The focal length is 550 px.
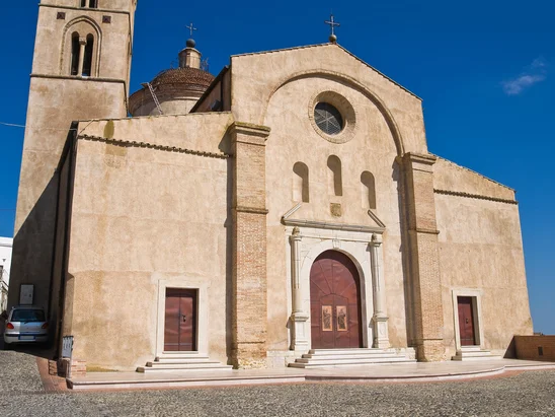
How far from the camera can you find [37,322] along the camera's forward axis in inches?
667

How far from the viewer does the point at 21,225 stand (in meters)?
20.8

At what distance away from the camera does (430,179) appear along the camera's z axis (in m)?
19.8

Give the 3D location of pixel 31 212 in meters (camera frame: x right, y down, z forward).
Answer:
(-9.42, 0.16, 21.04)

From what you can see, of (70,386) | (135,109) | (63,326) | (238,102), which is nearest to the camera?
(70,386)

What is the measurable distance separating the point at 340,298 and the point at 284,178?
4.28 m

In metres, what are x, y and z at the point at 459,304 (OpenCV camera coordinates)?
(6.43, 3.40, 19.57)

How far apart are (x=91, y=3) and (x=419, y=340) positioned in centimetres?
1956

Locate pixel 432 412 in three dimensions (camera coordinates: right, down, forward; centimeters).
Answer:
(239, 313, 850)

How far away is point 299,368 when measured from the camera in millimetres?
15125

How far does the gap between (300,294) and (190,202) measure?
427 centimetres

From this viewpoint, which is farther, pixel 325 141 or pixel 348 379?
pixel 325 141

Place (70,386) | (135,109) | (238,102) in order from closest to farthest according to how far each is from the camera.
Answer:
(70,386), (238,102), (135,109)

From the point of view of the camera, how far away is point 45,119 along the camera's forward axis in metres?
21.8

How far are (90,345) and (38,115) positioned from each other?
466 inches

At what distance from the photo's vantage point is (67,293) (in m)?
13.8

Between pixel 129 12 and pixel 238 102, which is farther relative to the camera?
pixel 129 12

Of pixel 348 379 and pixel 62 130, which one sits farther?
pixel 62 130

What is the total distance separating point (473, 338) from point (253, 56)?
1233 centimetres

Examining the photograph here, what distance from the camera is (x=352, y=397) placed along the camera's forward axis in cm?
1014

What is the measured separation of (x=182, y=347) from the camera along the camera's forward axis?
14887 millimetres

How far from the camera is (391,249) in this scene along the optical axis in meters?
18.7

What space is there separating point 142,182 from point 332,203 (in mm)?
6259
